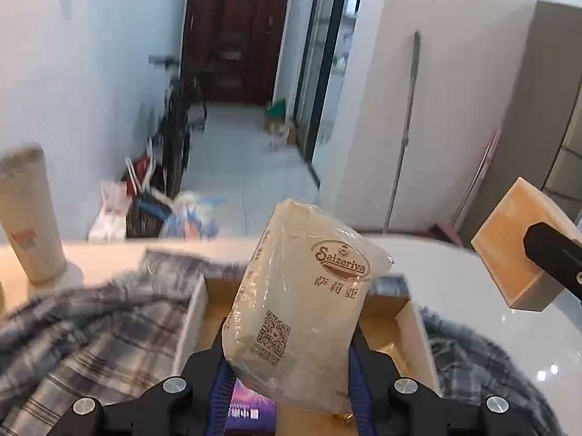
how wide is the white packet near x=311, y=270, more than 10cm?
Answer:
No.
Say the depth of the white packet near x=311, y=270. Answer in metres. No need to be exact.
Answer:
0.11m from the camera.
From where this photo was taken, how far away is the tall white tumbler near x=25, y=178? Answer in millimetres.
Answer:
It's 242mm away.
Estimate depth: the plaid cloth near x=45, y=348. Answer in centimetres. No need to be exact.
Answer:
22cm, roughly.
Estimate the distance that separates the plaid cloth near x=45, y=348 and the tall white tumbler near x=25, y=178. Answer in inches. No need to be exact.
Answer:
I get 7in.
